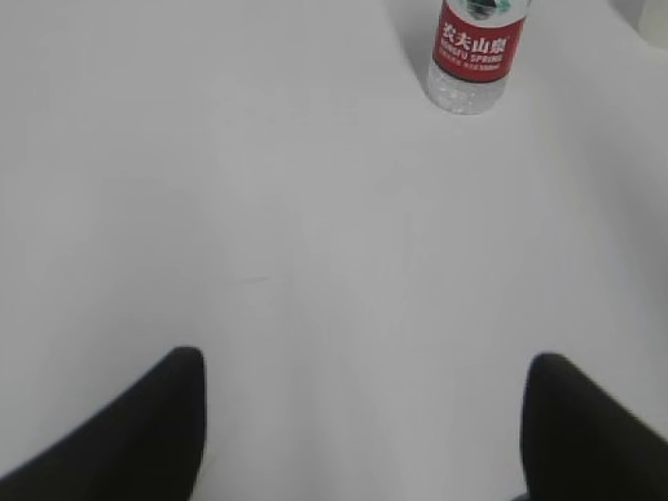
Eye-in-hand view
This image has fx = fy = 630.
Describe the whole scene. A mostly empty, pale grey-white surface fills the view, with a clear bottle with a red label standing near the top, right of centre. Part of a pale object shows in the top right corner. Two dark gripper fingers reach in from the bottom left and bottom right.
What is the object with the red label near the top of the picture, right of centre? A clear plastic water bottle
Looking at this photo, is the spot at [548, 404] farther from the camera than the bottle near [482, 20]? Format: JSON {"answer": false}
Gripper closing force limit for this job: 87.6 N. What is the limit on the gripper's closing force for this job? The gripper's closing force limit is 87.6 N.
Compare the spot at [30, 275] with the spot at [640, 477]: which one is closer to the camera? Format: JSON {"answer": "spot at [640, 477]"}
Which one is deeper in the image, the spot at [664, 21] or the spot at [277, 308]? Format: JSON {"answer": "spot at [664, 21]"}
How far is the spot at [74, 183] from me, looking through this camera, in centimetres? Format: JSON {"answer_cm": 41.3}
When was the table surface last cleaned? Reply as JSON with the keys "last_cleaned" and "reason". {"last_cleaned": null, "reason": "The photo can't show when the surface was last cleaned."}
